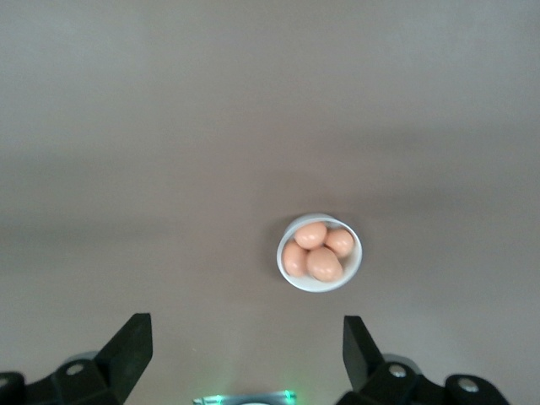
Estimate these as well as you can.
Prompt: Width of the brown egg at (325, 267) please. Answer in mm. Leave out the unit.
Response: 45

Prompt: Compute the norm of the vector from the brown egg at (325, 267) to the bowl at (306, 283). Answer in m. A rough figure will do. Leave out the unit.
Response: 0.07

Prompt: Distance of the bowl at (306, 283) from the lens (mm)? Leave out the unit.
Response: 488

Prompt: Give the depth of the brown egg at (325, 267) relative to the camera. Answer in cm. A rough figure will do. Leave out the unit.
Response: 43

